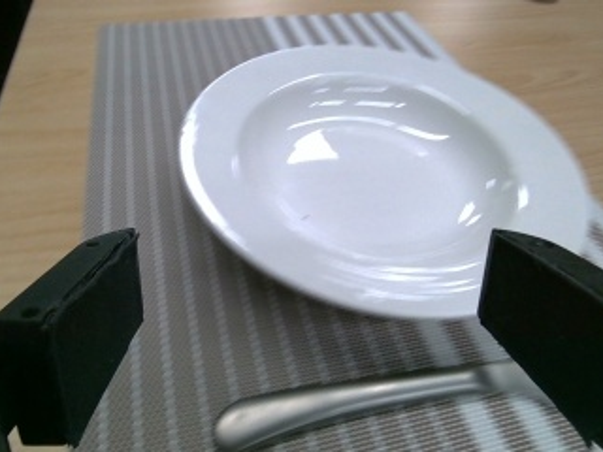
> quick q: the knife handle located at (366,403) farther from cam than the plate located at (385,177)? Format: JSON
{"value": false}
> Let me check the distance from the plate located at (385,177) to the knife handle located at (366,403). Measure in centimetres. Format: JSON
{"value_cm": 13.3}
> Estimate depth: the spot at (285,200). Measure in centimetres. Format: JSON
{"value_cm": 22.6}
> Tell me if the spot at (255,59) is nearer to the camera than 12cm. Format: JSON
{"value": false}
